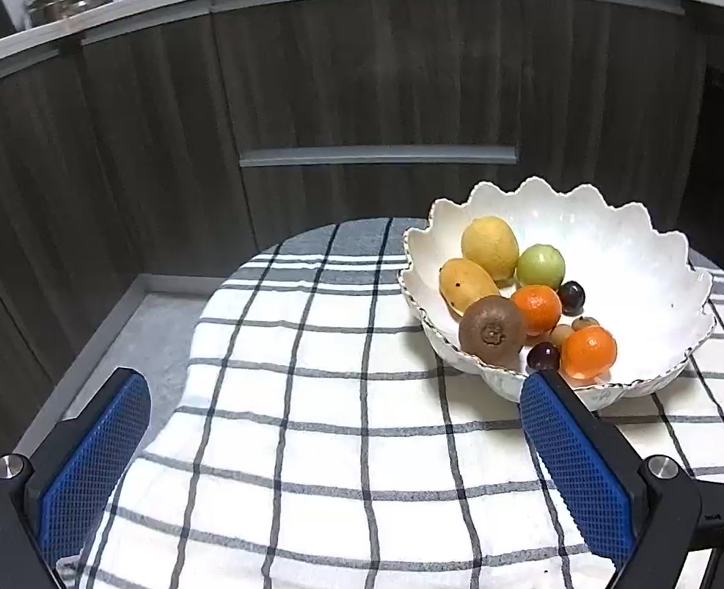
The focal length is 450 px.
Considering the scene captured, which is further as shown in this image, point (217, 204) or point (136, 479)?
point (217, 204)

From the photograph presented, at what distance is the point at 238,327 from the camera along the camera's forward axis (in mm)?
419

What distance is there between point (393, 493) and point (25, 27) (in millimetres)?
1686

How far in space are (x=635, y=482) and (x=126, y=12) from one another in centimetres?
102.6

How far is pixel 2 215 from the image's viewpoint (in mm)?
665

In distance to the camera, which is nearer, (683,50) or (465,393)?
(465,393)

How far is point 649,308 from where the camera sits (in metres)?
0.369

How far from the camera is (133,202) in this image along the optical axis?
1024 millimetres

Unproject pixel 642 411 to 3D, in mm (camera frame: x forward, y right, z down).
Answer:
(304, 225, 99)

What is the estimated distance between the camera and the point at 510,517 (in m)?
0.259

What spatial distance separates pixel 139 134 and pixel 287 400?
2.769ft

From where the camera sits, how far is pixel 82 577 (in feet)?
0.709

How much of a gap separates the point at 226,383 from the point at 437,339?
7.06 inches

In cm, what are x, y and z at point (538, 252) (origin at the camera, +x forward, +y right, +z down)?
(39.0, 16.2, -3.5)

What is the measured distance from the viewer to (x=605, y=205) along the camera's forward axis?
428mm

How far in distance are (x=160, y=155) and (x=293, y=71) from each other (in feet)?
1.258

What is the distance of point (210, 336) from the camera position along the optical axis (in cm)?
40.9

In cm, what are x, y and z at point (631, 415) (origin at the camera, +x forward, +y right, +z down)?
(30.3, 21.3, 10.1)

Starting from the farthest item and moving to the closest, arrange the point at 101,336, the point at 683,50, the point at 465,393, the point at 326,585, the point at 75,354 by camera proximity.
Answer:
the point at 101,336, the point at 75,354, the point at 683,50, the point at 465,393, the point at 326,585

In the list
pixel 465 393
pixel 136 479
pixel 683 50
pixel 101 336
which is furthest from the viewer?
pixel 101 336

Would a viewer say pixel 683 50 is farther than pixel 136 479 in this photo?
Yes

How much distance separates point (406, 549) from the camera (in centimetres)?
25.0

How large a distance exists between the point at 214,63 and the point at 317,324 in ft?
2.168
